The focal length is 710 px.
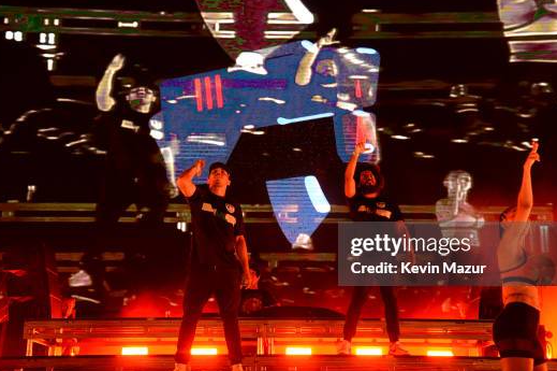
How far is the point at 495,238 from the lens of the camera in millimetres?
8408

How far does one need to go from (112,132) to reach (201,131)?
1107 millimetres

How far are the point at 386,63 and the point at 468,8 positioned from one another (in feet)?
4.11

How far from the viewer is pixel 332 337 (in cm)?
602

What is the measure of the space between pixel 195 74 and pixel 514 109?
3975 mm

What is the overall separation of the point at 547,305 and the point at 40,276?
511 cm

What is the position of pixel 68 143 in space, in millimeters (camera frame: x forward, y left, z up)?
(8718, 2587, 515)

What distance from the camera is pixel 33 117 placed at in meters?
8.75

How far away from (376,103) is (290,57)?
1223 mm

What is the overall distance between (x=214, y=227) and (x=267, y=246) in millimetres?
3553

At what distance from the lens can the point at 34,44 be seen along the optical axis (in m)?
8.89

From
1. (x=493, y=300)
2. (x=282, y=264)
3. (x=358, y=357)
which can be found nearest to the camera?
(x=358, y=357)

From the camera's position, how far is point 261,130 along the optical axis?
28.8 feet

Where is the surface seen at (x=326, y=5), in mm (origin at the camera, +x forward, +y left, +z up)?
(8939, -610, 2263)

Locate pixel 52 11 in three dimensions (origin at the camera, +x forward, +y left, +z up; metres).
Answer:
(8.92, 2.85, 2.19)

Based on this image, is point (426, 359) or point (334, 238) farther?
point (334, 238)

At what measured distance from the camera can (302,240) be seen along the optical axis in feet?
28.1

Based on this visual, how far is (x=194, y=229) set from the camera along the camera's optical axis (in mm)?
5069

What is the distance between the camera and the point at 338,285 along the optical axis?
851 cm

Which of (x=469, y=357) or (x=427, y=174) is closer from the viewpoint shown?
(x=469, y=357)

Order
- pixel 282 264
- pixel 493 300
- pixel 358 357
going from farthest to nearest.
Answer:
pixel 282 264 > pixel 493 300 > pixel 358 357

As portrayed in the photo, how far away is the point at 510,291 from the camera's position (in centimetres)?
370

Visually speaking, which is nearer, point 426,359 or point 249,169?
point 426,359
